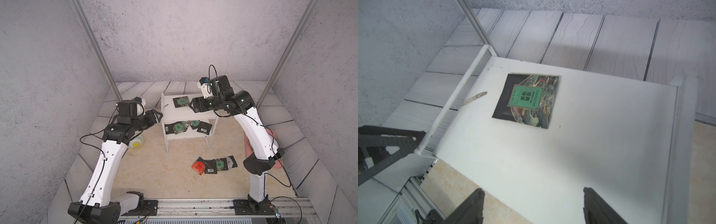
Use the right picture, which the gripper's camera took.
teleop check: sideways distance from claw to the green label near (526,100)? About 1.3 cm to the left, I think.
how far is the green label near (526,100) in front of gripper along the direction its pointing Around 11.7 cm to go.
